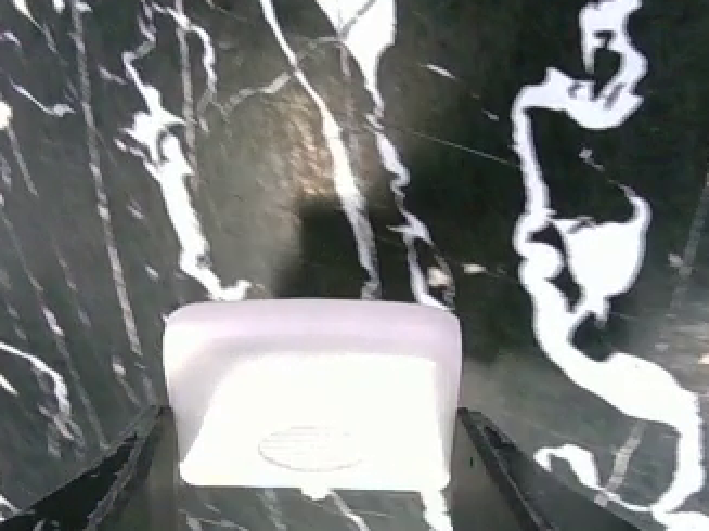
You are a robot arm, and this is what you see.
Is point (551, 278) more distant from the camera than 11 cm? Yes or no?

Yes

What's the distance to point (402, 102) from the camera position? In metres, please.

0.154 m, roughly.

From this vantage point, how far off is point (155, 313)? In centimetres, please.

About 18.3 cm.

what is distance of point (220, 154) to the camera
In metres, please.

0.166 m from the camera.

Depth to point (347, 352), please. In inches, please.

Its depth is about 5.4 in.

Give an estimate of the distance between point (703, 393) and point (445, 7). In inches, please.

Best guess: 3.3 in.

